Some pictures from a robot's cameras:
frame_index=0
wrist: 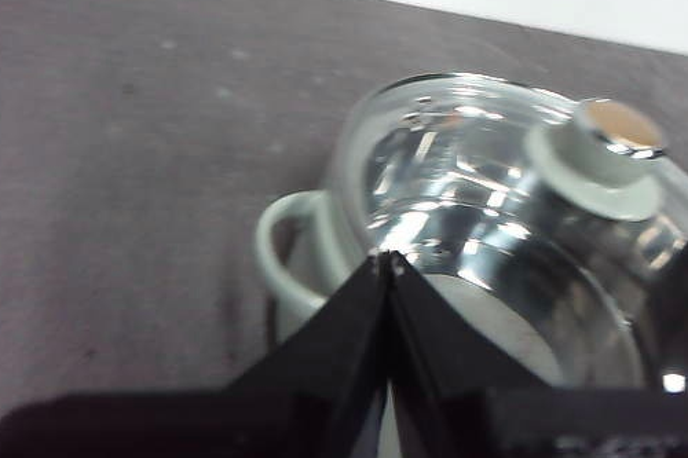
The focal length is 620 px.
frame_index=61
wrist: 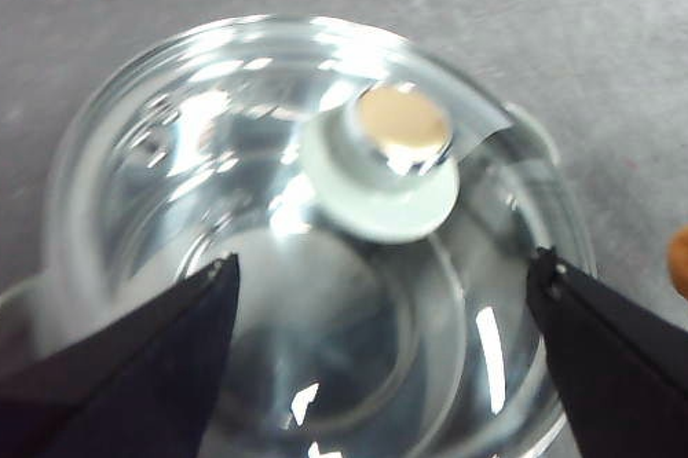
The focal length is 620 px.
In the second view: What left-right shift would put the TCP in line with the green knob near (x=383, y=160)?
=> 0.001 metres left.
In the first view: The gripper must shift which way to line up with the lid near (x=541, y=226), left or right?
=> It's right for the lid near (x=541, y=226).
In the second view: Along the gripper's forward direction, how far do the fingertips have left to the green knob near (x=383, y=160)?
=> I'd say 0.099 metres.
